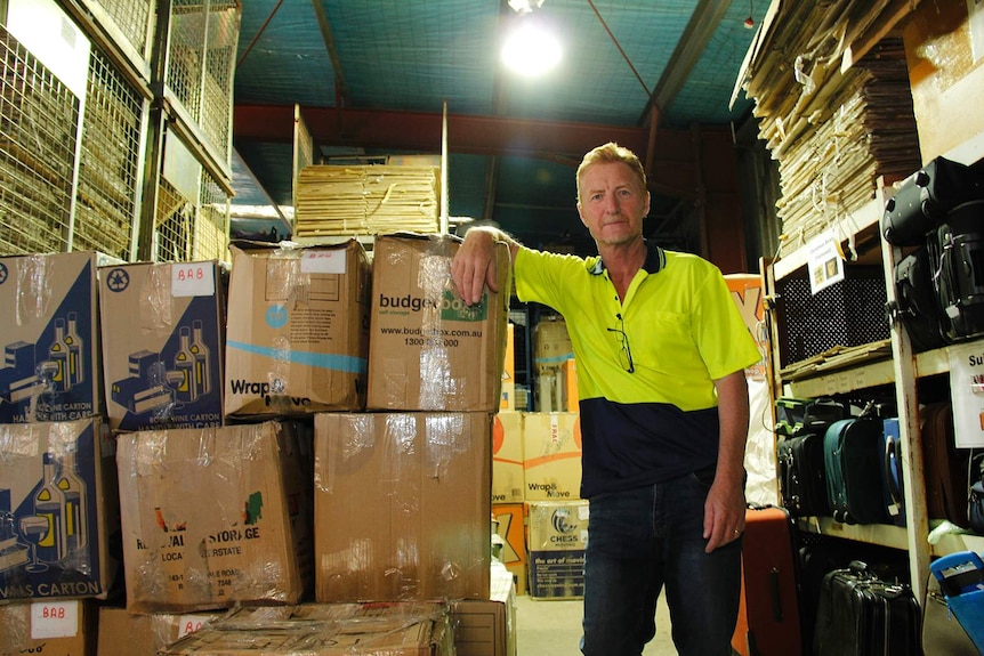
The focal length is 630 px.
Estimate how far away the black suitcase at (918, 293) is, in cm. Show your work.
Edges: (903, 257), (924, 351)
Real span: about 33.3 cm
Span in pixels = sqrt((924 - 903)^2 + (351 - 257)^2) = 96 px
Distance = focal length * real span / span in pixels = 630 * 33.3 / 96 = 218.5 cm
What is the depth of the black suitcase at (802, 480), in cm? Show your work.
Edges: (799, 435), (806, 517)
Real span: about 38.0 cm
Span in pixels = sqrt((806 - 799)^2 + (517 - 435)^2) = 82 px
Distance = focal length * real span / span in pixels = 630 * 38.0 / 82 = 292.0 cm
